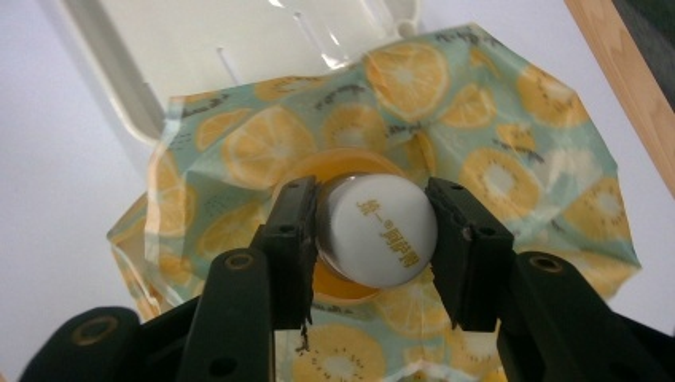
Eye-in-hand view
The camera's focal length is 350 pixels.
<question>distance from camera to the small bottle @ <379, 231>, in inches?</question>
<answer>3.5 inches.</answer>
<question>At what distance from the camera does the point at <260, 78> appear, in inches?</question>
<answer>About 9.7 inches.</answer>
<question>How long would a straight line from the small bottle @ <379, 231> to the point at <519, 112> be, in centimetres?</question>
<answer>Around 17.6 centimetres.</answer>
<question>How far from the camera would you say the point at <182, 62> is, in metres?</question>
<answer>Close to 0.239 metres.</answer>
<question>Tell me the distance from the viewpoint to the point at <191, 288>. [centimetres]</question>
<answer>Estimated at 19.8 centimetres.</answer>
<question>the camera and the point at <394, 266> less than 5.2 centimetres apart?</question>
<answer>no</answer>
